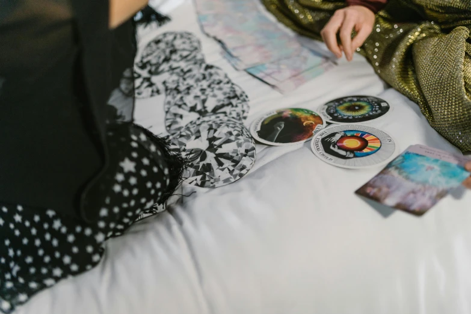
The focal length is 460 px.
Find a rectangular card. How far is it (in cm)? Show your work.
Pixel: (292, 70)
Opposite edges: (249, 73), (331, 62)
Span in pixels = √((331 − 249)² + (73 − 62)²) = 83 px
Physical span ≈ 13.7 cm
Distance from the camera = focal length × physical span ÷ span in pixels = 460 × 13.7 ÷ 83 = 75.9 cm
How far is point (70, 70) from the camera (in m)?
0.460
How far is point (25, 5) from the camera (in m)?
0.522
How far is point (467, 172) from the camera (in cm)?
53.4
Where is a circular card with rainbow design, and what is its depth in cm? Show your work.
Pixel: (354, 146)
Opposite edges: (311, 143), (397, 149)
Span in pixels = √((397 − 311)² + (149 − 143)²) = 86 px
Physical span ≈ 11.0 cm
Distance from the camera = focal length × physical span ÷ span in pixels = 460 × 11.0 ÷ 86 = 58.8 cm
